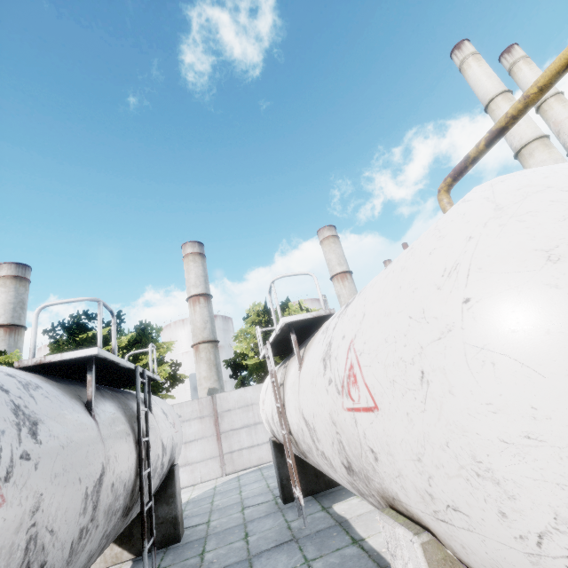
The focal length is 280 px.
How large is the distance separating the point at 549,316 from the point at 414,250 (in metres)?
1.05

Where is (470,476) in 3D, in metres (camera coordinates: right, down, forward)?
(0.91, 0.94, 1.39)

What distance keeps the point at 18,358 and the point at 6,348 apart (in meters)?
54.5

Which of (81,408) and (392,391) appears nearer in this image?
(392,391)

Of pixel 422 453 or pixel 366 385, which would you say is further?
pixel 366 385

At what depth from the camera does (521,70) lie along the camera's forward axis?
31.2 metres

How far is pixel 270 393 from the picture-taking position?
26.0 ft

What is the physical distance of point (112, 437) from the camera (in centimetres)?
411

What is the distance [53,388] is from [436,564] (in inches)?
169

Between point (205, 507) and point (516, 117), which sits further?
point (205, 507)

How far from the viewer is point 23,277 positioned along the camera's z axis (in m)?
61.3

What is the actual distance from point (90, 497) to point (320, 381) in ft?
9.66

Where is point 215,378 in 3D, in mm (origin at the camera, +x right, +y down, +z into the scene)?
(-14017, 19262, 57875)

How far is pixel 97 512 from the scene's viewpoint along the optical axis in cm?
341

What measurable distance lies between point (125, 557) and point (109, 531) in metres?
4.74

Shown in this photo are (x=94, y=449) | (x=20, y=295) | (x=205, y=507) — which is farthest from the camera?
(x=20, y=295)

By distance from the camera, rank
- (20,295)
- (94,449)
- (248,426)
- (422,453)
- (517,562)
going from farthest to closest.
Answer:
(20,295)
(248,426)
(94,449)
(422,453)
(517,562)

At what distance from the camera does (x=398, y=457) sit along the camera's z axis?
198cm

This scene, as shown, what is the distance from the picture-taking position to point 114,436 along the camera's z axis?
13.8ft

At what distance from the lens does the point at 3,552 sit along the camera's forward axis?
78.2 inches

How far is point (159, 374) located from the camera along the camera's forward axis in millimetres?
16516

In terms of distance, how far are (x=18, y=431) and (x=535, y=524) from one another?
3561 mm

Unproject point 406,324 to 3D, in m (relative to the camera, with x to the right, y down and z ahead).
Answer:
(0.80, 0.26, 1.85)
